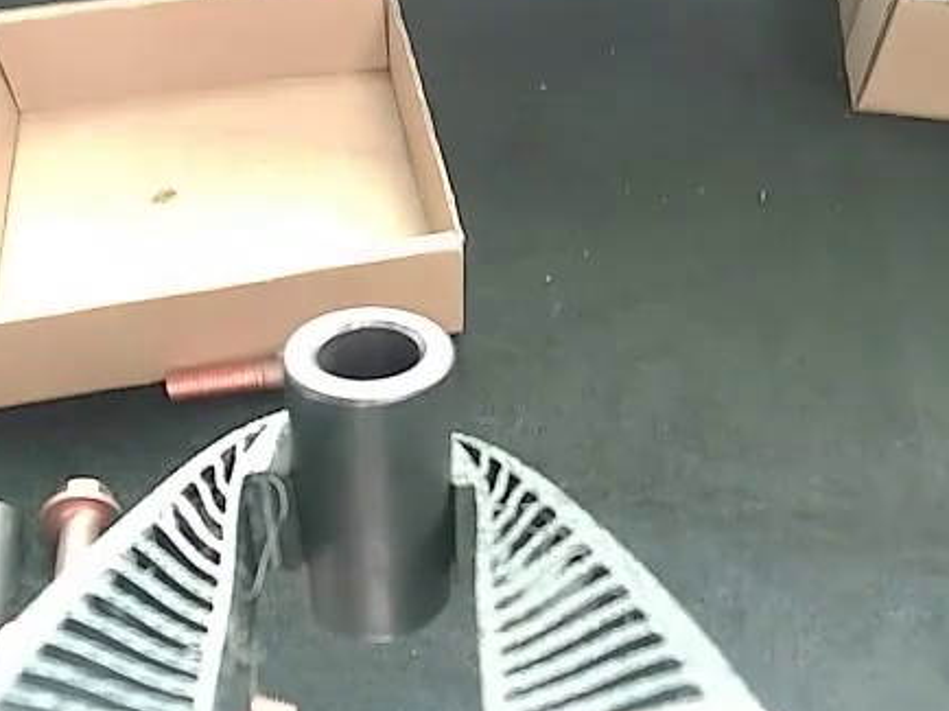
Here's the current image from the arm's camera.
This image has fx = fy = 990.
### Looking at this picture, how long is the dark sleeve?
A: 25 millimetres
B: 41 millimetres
B

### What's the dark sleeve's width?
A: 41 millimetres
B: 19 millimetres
B

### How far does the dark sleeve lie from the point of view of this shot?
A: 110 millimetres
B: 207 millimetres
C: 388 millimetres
A

